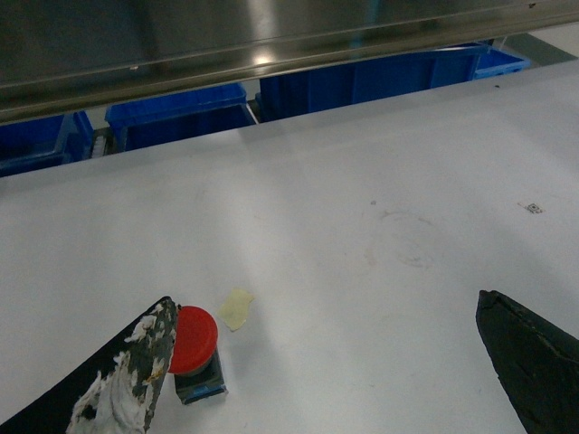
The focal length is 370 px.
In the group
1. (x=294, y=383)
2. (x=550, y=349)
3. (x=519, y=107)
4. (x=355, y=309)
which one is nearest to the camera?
(x=550, y=349)

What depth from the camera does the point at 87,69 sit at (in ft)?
1.046

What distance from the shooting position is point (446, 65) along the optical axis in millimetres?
780

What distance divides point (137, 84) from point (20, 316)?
22.4 cm

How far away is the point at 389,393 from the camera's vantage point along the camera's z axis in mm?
247

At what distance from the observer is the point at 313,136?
0.437 m

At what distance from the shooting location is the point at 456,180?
1.268ft

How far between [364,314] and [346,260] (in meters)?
0.052

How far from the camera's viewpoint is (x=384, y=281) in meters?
0.305

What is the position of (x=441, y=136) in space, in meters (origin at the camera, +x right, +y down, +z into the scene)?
(0.172, -0.104, 0.436)

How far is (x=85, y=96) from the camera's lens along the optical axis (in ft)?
1.099

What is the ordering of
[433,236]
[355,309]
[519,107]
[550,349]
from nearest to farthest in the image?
[550,349] < [355,309] < [433,236] < [519,107]

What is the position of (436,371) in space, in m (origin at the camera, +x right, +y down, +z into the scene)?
(0.099, 0.105, 0.257)

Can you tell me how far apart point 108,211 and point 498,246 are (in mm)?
374

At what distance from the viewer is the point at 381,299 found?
0.965 feet

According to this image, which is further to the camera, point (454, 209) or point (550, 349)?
point (454, 209)

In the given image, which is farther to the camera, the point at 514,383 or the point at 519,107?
the point at 519,107

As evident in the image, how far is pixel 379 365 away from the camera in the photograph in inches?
10.22

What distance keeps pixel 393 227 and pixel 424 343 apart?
4.46 inches

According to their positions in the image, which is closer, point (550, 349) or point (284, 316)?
point (550, 349)

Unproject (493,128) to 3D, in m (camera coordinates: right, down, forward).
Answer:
(0.241, -0.117, 0.447)

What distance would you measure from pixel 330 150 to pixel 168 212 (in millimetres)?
190

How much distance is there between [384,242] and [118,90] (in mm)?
286
